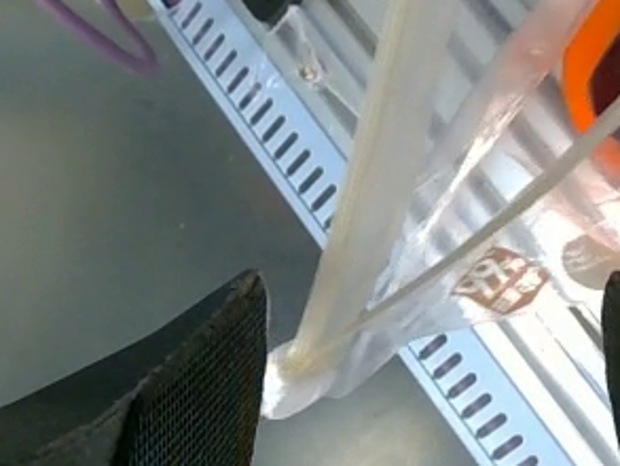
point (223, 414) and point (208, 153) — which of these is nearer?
point (223, 414)

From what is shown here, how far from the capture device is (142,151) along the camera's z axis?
0.48m

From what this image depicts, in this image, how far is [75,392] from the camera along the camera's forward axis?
0.09 meters

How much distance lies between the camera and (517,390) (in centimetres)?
35.7

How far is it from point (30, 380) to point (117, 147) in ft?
0.56

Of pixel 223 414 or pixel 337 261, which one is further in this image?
pixel 337 261

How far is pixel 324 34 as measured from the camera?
402mm

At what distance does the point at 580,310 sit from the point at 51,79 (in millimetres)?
350

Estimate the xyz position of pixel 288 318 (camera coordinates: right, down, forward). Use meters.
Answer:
(-0.010, 0.044, 0.431)

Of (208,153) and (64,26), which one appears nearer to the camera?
(208,153)

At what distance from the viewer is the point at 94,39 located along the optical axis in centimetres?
50.1

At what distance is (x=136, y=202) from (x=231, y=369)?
384 mm

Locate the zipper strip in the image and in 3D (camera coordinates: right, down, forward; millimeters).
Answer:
(392,83), at (15, -28, 152)

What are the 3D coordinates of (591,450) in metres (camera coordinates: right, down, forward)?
(0.119, 0.093, 0.339)

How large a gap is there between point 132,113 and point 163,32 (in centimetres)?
5.0

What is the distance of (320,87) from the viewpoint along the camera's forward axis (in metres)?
0.41

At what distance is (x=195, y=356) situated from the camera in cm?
10.5

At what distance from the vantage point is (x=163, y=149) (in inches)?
18.71
